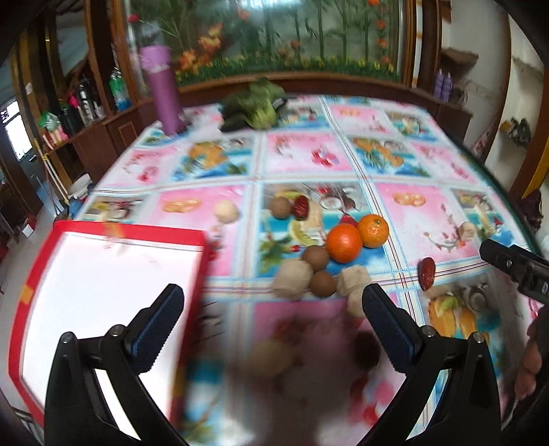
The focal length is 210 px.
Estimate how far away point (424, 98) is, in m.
0.90
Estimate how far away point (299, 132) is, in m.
0.35
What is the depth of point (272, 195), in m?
0.24
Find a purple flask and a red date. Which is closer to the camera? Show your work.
Purple flask: pixel (157, 67), depth ≈ 28.3 cm
Red date: pixel (300, 211), depth ≈ 20.5 cm
Comparison: 20.5 < 28.3
Answer: red date
